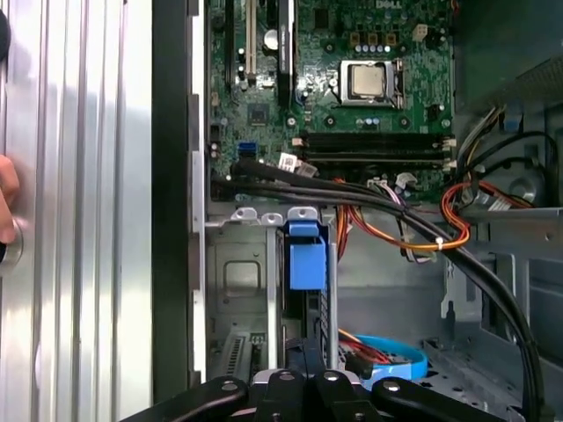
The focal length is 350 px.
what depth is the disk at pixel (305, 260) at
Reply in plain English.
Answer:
It's 8.0 in away.
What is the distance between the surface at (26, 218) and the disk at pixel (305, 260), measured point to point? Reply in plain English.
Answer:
Somewhere around 12.4 in.
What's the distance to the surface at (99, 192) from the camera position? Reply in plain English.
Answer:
The depth is 14.0 in.
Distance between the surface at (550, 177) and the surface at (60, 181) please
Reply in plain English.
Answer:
approx 19.9 in
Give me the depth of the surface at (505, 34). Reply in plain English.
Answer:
About 11.2 in.
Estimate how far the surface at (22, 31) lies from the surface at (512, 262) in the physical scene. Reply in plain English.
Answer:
My estimate is 20.0 in.
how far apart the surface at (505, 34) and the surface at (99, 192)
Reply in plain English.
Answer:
roughly 15.7 in
